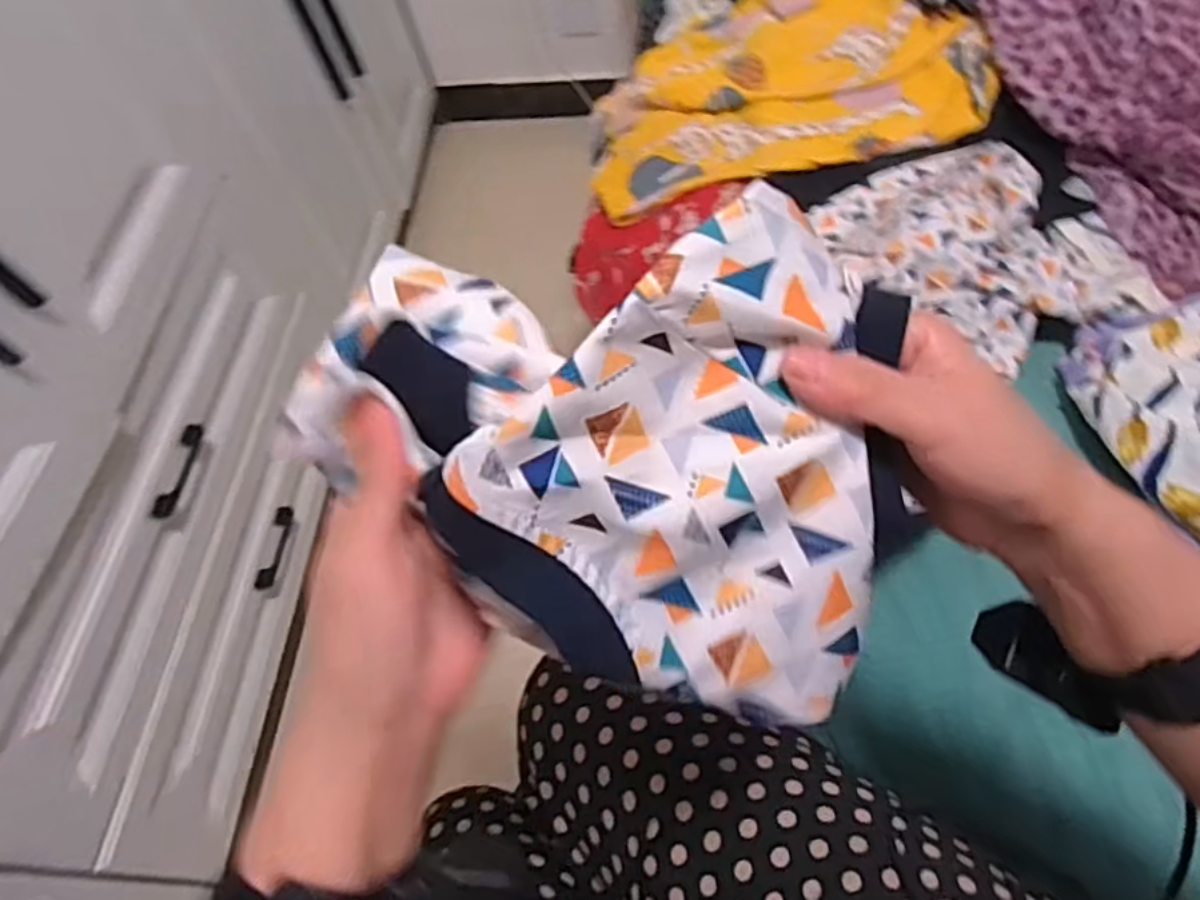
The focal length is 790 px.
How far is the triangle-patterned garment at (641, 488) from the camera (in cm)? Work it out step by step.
Edges: (310, 463), (891, 463)
Actual size ≈ 21.0 cm
Size in the image = 891 − 310 = 581 px
Depth = focal length × actual size / size in the image = 790 × 21.0 / 581 = 28.6 cm
